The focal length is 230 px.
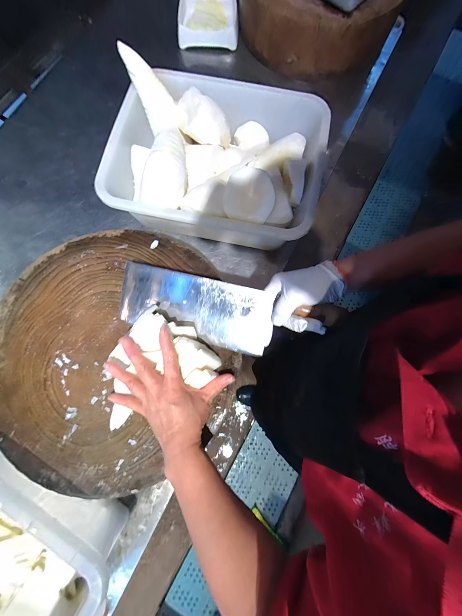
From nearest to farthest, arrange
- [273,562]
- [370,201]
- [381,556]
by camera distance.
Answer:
[381,556] → [273,562] → [370,201]

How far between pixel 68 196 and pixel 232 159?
0.39 m

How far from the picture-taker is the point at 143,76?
1.370 feet

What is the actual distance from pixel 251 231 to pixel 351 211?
1139 millimetres

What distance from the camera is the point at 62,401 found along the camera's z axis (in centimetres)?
35.6

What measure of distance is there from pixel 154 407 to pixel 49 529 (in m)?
0.17

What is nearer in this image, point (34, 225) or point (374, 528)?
point (374, 528)

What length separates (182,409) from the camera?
0.30 meters

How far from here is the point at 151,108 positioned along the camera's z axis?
45.5 centimetres

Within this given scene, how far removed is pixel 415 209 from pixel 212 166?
4.522ft

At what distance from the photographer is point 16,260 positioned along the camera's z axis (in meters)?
0.53

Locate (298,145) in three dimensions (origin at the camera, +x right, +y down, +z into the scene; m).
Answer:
(0.136, -0.327, 0.468)

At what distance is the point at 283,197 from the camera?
1.360 feet

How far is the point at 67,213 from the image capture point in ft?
1.72

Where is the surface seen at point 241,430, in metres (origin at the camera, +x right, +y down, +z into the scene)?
(0.049, 0.593, 1.131)

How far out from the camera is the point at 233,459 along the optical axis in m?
1.10

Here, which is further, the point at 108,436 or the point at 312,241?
the point at 312,241

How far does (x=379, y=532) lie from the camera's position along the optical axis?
151 mm

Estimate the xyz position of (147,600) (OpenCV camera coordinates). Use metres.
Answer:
(-0.354, 1.240, 0.987)

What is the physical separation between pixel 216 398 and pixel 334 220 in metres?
1.25

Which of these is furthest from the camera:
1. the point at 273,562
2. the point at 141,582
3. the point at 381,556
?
the point at 141,582

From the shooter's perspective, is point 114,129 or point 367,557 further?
point 114,129

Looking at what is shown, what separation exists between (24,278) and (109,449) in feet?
1.03
